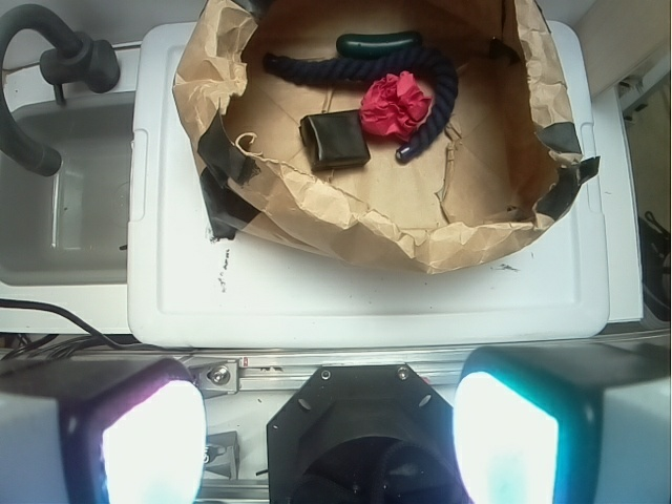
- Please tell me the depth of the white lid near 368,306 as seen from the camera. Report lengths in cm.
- around 27.8 cm
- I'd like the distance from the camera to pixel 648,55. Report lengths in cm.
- around 22.1 cm
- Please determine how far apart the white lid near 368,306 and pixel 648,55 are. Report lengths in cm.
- around 28.8 cm
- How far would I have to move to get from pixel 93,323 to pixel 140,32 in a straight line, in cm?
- around 27.4 cm
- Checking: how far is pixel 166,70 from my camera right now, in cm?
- around 30.1 cm
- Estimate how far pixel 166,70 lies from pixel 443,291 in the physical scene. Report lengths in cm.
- around 30.8 cm
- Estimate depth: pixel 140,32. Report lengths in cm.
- around 30.9 cm
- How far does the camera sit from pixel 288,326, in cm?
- around 27.9 cm
